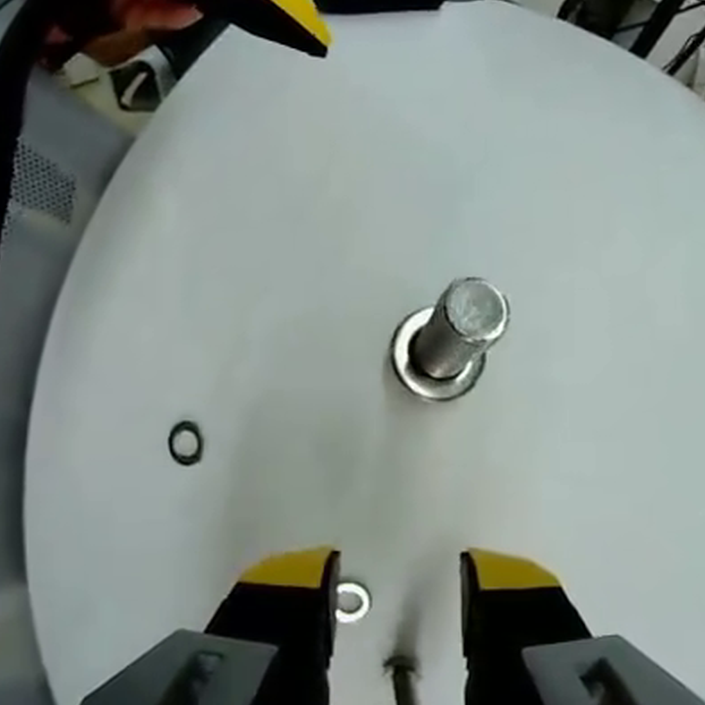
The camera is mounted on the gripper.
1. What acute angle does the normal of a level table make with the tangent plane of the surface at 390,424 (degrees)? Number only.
90
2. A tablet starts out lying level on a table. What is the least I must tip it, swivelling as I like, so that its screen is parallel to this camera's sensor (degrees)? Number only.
13
